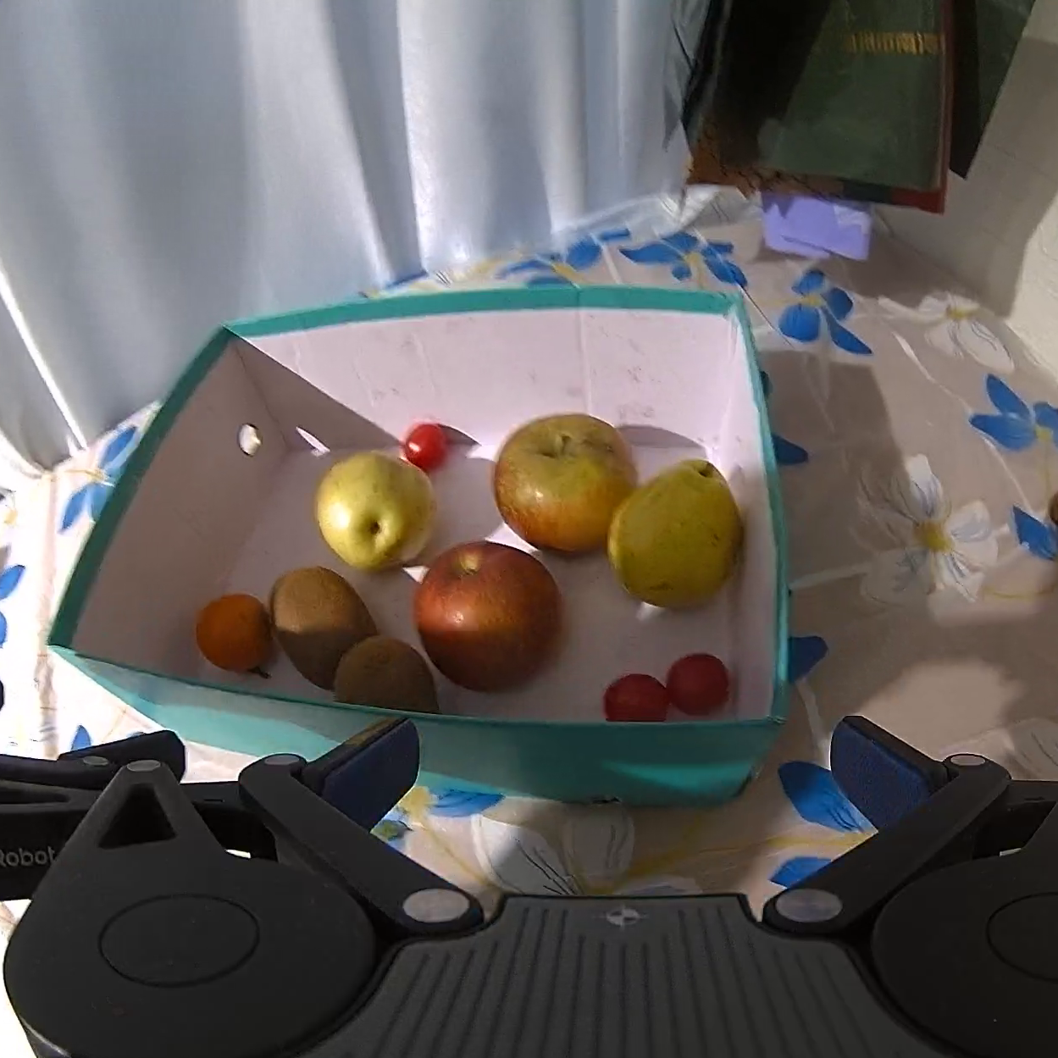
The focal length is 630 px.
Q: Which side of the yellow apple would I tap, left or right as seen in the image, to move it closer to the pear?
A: Left
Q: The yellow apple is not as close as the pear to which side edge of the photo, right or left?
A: Right
